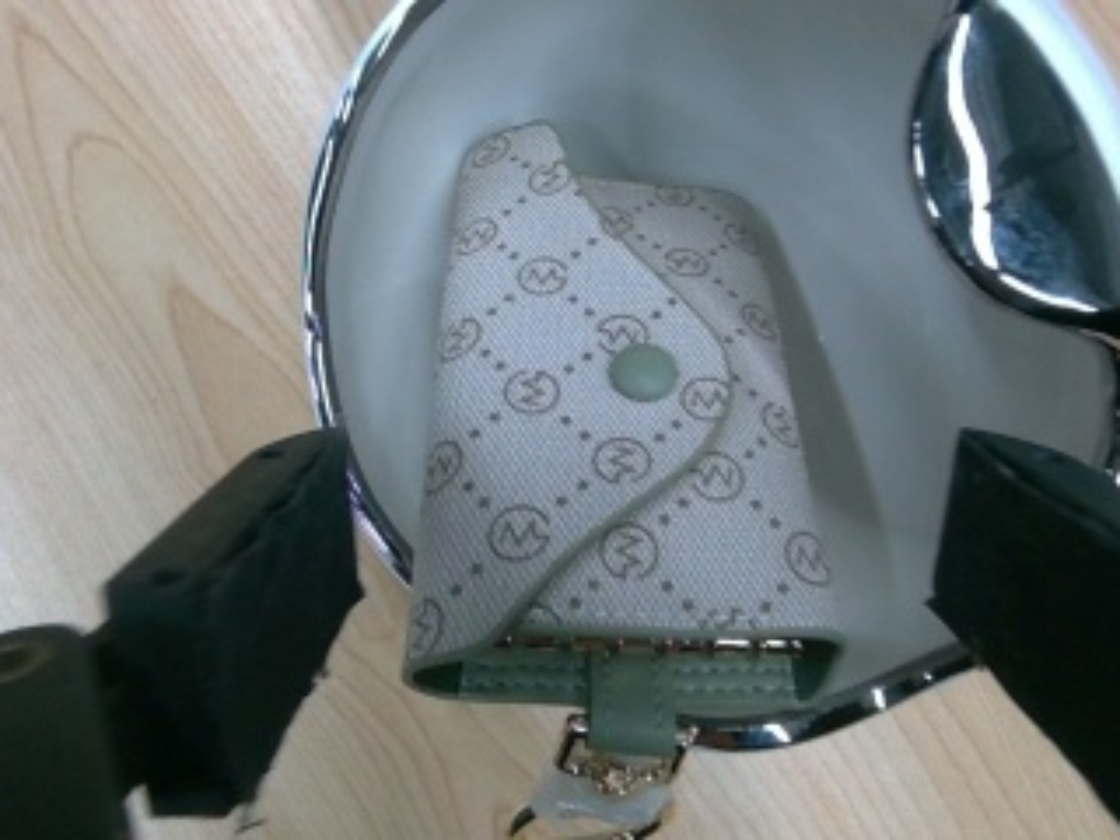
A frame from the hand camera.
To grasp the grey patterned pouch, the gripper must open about 58 mm.
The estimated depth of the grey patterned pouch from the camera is 105 mm.
